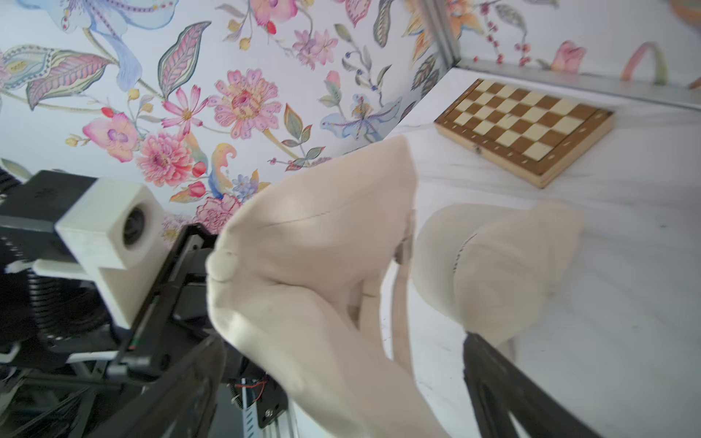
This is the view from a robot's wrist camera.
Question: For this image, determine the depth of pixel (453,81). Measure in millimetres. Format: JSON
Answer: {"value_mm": 590}

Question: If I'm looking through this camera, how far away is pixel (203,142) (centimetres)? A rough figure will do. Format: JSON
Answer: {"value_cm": 56}

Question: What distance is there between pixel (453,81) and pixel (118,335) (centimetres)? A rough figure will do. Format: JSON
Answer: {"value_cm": 70}

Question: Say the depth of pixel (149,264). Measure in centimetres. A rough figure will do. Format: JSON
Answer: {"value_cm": 15}

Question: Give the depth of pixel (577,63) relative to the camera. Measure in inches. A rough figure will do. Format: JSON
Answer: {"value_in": 17}

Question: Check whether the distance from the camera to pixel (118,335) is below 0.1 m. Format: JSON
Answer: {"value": false}

